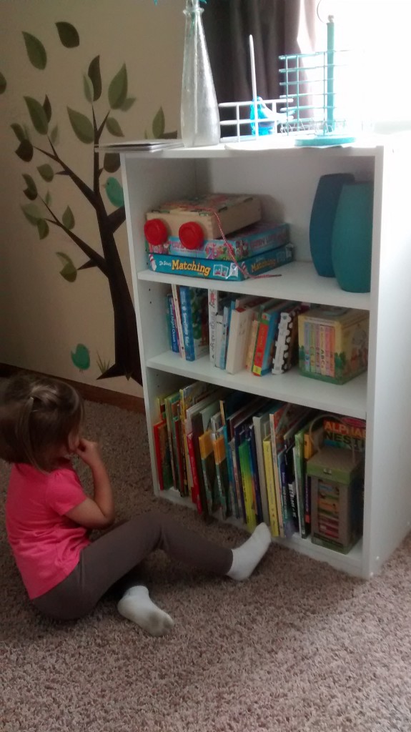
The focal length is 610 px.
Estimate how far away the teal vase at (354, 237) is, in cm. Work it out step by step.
Edge pixels: (354, 182), (351, 292)
Actual size ~ 22.8 cm
Size in the image = sqrt((354 - 351)**2 + (292 - 182)**2) = 110 px
Distance = focal length * actual size / size in the image = 610 * 22.8 / 110 = 126.4 cm
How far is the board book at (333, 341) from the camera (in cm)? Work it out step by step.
Edge pixels: (333, 307), (333, 384)
Actual size ~ 17.9 cm
Size in the image = 384 - 307 = 77 px
Distance = focal length * actual size / size in the image = 610 * 17.9 / 77 = 141.8 cm
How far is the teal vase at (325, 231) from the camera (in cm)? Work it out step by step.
Edge pixels: (340, 173), (319, 275)
Actual size ~ 23.9 cm
Size in the image = sqrt((340 - 319)**2 + (275 - 173)**2) = 104 px
Distance = focal length * actual size / size in the image = 610 * 23.9 / 104 = 140.2 cm
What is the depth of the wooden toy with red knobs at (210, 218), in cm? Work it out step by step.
Edge pixels: (144, 234), (262, 209)
Actual size ~ 30.1 cm
Size in the image = sqrt((262 - 144)**2 + (234 - 209)**2) = 121 px
Distance = focal length * actual size / size in the image = 610 * 30.1 / 121 = 151.7 cm
